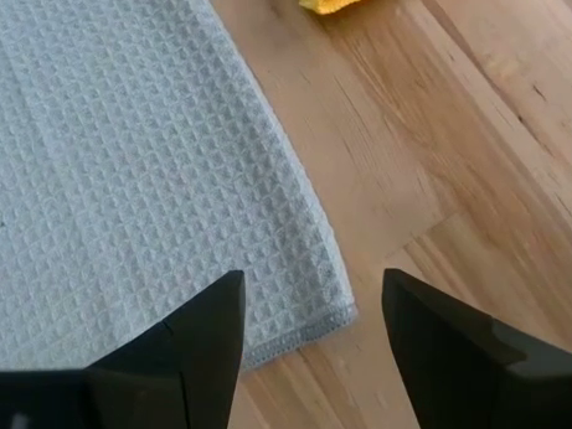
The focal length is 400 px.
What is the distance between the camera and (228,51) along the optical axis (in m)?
0.190

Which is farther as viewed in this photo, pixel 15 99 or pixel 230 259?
pixel 15 99

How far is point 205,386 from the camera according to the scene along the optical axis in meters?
0.068

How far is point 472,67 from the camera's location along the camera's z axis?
0.176 meters

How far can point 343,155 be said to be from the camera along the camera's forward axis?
0.580 feet

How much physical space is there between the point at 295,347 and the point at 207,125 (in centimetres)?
10.7

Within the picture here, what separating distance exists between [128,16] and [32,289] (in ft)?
0.461

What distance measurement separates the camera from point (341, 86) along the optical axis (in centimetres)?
18.1

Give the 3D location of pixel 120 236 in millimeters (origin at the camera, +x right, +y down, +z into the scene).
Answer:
(-76, 10, 183)

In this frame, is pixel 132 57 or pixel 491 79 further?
pixel 132 57

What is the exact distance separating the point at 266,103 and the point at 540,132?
4.62 inches

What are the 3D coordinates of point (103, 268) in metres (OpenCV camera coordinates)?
(-0.084, 0.025, 0.182)

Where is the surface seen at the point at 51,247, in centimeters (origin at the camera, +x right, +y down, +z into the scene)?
(-11.1, 1.6, 18.7)

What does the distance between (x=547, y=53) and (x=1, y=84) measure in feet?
0.850

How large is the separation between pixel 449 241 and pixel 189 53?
146 mm

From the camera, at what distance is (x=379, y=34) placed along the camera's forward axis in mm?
183

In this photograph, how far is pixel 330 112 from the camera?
0.180 meters

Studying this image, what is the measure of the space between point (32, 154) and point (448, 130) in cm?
19.5

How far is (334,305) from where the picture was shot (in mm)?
168

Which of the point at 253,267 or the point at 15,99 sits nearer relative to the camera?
the point at 253,267

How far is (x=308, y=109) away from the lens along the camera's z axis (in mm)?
182
